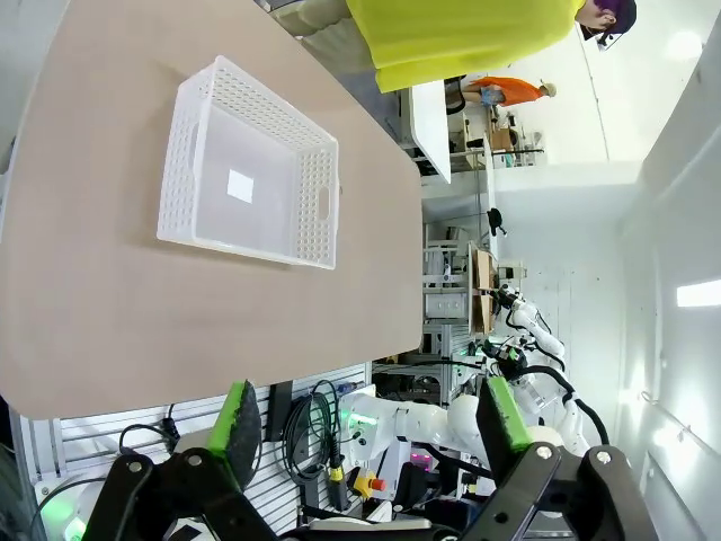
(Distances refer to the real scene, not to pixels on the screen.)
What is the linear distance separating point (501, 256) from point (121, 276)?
4.70 metres

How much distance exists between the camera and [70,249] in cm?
31.1

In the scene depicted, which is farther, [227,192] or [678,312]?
[678,312]

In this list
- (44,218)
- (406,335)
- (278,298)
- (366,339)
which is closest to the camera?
(44,218)

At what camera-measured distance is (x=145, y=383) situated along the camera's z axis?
38.5cm

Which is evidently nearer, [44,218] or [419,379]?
[44,218]

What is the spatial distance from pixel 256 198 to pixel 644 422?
3934 mm

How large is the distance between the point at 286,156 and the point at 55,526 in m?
0.65

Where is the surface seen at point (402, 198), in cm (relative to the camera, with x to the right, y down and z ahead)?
(11.6, -21.2, 110.5)

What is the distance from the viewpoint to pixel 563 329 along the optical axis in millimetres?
4288

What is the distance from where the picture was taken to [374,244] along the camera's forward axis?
93.1 centimetres

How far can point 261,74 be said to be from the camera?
0.56 m

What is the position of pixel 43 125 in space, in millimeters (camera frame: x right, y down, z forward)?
(-289, -137, 273)

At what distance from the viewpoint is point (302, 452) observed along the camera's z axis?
2.903ft

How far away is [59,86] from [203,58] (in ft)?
0.71

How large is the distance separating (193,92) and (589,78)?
441.2 centimetres

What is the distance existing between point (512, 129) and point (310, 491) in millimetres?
4064

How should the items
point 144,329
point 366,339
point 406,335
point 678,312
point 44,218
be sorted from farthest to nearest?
point 678,312 > point 406,335 > point 366,339 > point 144,329 > point 44,218

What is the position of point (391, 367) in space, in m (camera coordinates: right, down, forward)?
(0.201, 0.593, 2.593)

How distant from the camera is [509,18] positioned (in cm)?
87.2

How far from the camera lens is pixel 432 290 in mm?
3588

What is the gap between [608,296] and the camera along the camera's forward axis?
402.5cm

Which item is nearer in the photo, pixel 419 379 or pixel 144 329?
pixel 144 329
